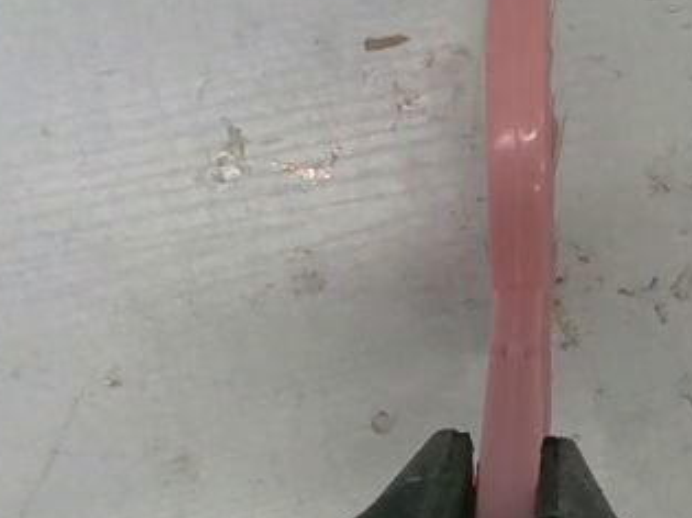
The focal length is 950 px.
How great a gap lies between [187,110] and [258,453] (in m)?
0.100

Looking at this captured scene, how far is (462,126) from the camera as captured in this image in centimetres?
27.9

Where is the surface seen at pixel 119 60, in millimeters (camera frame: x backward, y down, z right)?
(-285, -54, -60)

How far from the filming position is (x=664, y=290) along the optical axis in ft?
0.906

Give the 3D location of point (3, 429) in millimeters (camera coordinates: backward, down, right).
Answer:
(-292, 49, -95)

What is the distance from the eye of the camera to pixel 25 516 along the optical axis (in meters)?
0.292

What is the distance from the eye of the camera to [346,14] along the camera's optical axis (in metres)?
0.280

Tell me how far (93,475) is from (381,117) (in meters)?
0.133

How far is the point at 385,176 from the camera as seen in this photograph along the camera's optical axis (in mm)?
281

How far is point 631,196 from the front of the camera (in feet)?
0.905

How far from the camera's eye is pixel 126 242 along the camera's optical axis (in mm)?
287

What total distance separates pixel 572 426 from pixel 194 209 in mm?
127

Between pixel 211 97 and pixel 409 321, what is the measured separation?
8.4 cm

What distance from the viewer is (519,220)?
0.141 meters

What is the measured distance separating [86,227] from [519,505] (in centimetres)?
19.9

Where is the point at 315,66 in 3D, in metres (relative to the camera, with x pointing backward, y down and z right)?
(-0.281, -0.054, -0.007)

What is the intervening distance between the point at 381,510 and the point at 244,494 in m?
0.189

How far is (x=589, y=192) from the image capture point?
277mm
